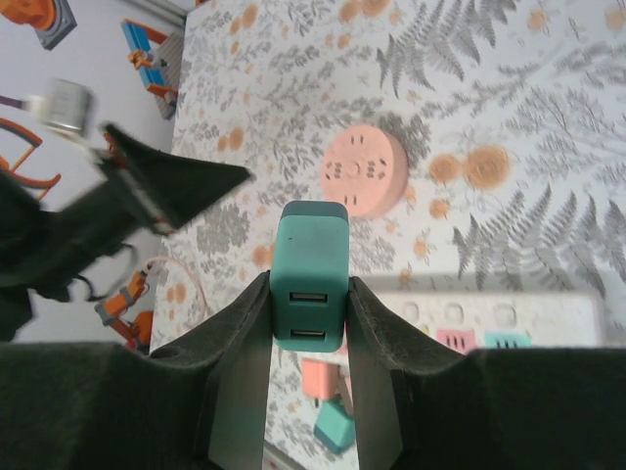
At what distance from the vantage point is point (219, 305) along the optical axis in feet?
2.065

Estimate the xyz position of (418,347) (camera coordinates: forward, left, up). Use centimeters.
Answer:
(7.8, -2.1, -2.3)

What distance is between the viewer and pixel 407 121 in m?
0.411

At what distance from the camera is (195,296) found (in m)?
0.682

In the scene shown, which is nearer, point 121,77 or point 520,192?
point 520,192

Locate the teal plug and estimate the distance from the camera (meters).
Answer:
[311, 246], 0.132 meters

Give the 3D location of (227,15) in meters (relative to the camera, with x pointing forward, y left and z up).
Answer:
(0.676, 0.155, 0.387)

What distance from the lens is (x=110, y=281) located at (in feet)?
2.599

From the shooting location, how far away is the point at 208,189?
0.336 metres

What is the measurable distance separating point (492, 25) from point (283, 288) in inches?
14.14

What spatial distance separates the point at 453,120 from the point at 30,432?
1.314 feet

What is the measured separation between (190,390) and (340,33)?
1.703 feet

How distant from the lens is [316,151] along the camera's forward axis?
1.645 feet

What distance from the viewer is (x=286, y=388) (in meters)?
0.508

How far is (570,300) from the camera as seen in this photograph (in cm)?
27.4

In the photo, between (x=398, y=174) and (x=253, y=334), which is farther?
(x=398, y=174)

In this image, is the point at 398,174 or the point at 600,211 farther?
the point at 398,174

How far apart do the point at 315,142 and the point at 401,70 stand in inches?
5.48
